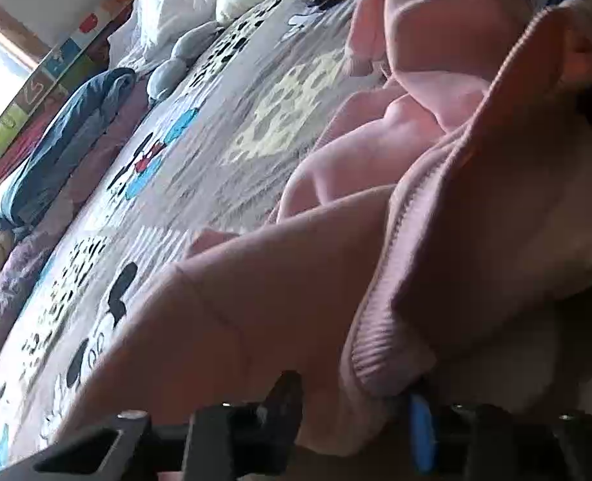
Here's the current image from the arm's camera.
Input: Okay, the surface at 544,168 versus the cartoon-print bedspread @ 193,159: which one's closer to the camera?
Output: surface at 544,168
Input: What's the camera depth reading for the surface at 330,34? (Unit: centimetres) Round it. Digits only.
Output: 48
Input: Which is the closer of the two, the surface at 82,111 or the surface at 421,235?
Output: surface at 421,235
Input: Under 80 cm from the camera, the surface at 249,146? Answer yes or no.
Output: Yes
